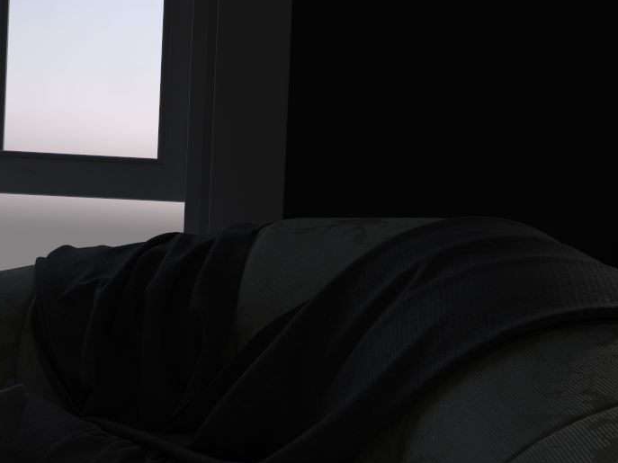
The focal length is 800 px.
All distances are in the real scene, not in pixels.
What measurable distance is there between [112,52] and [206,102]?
276 mm

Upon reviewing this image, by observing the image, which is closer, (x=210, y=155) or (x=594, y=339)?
(x=594, y=339)

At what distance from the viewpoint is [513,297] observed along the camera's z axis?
0.85 metres

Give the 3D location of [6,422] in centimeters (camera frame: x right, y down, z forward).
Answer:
(-40, 25, 104)

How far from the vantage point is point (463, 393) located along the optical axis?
79cm

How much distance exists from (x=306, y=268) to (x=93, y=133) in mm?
1029

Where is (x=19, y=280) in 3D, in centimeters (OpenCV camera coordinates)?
(-53, 9, 146)

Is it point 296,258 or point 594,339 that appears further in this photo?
point 296,258

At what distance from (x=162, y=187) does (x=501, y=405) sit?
1.42 meters

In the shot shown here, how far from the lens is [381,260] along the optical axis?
1084 millimetres

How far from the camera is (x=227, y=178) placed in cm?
194

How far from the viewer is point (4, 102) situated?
1999 mm

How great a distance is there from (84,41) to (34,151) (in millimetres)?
301

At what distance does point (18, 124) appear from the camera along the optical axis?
201cm

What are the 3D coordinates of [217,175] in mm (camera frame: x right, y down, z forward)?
(-221, -134, 1936)

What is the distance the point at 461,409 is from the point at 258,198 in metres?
1.23

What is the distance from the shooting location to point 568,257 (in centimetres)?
93

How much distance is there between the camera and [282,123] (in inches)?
76.8

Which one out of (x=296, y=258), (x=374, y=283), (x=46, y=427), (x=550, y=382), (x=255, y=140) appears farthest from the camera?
(x=255, y=140)

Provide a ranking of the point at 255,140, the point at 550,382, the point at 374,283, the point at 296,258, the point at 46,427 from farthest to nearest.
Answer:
the point at 255,140 > the point at 296,258 > the point at 46,427 > the point at 374,283 > the point at 550,382

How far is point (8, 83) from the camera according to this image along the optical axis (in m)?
2.01

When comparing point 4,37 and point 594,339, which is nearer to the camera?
point 594,339

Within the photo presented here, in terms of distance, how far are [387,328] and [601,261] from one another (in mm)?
1382
